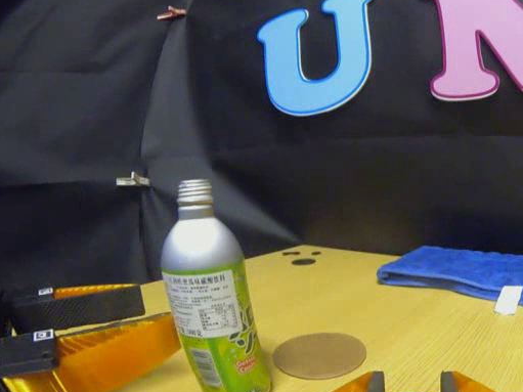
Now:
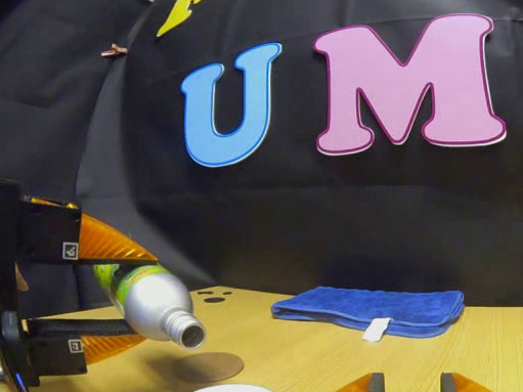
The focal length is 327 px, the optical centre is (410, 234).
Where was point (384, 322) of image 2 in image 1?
[516, 291]
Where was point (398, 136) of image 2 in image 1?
out of view
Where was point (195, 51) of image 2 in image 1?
[270, 1]
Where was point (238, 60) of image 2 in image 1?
[326, 4]
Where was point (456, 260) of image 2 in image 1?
out of view
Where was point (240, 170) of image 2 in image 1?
[335, 119]
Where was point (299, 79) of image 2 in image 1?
[404, 20]
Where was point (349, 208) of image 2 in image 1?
[469, 161]
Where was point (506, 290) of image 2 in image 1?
out of view
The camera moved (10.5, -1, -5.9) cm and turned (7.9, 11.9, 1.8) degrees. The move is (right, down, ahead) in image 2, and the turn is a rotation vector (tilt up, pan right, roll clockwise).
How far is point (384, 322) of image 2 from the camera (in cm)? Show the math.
Match in image 1: (516, 291)
Lens distortion: too large to triangulate
Depth by eye ≈ 52.5 cm
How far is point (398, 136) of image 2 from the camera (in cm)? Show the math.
Match in image 1: out of view, so can't triangulate
Depth by eye ≈ 59.4 cm
